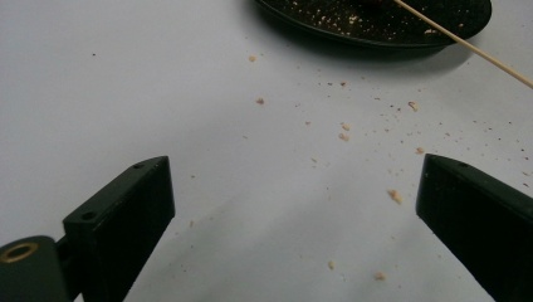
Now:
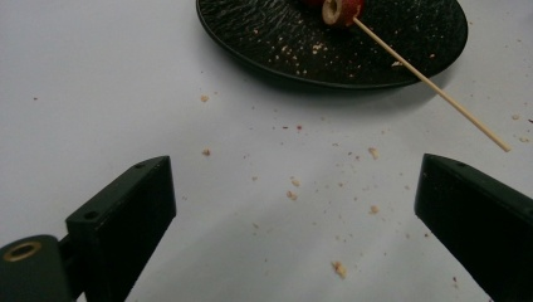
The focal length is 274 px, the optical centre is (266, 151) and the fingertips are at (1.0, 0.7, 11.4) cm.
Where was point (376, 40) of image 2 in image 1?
[410, 10]
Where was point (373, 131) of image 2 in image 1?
[411, 89]
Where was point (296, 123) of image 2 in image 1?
[339, 81]
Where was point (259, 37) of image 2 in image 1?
[299, 7]
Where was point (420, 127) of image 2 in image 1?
[452, 87]
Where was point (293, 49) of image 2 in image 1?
[332, 19]
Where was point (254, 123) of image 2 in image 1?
[301, 80]
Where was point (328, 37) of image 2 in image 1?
[361, 11]
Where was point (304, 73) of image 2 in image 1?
[347, 34]
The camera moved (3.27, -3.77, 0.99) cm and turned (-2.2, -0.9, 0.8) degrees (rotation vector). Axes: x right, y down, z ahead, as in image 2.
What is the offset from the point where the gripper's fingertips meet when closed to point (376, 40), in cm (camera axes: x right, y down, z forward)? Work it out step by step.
Match in image 1: (410, 10)
Lens distortion: small
Without the rotation = (410, 10) rotated by (2.2, 0.9, -0.8) degrees = (417, -7)
Disparity in y = -7 - 40 = -47 px
Pixels from centre = -7 - 151 = -158 px
Depth = (focal length * move down - pixels from centre * move ahead) / disparity = (274 * (-3.77) - (-158) * 0.99) / (-47) = (-1032.98 - (-156.42)) / (-47) = -876.56 / (-47) = 18.7 cm
Right of the camera = (x - centre x) * depth / focal length = (376 - 266) * 18.7 / 274 = 7.5 cm
Down from the camera = (y - centre y) * depth / focal length = (40 - 151) * 18.7 / 274 = -7.6 cm
Offset = (right, down, depth) - fingertips = (7.5, -7.6, 18.7) - (1.0, 0.7, 11.4) = (6.5, -8.3, 7.3) cm
If I closed now, would that point be between the fingertips? no
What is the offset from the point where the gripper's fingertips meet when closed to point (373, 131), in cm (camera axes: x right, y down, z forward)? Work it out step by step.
Match in image 1: (411, 89)
Lens distortion: small
Without the rotation = (411, 89) rotated by (2.2, 0.9, -0.8) degrees = (417, 75)
Disparity in y = 75 - 131 = -56 px
Pixels from centre = 75 - 151 = -76 px
Depth = (focal length * move down - pixels from centre * move ahead) / disparity = (274 * (-3.77) - (-76) * 0.99) / (-56) = (-1032.98 - (-75.24)) / (-56) = -957.74 / (-56) = 17.1 cm
Right of the camera = (x - centre x) * depth / focal length = (373 - 266) * 17.1 / 274 = 6.7 cm
Down from the camera = (y - centre y) * depth / focal length = (131 - 151) * 17.1 / 274 = -1.2 cm
Offset = (right, down, depth) - fingertips = (6.7, -1.2, 17.1) - (1.0, 0.7, 11.4) = (5.7, -1.9, 5.7) cm
If I closed now, would that point be between the fingertips? no
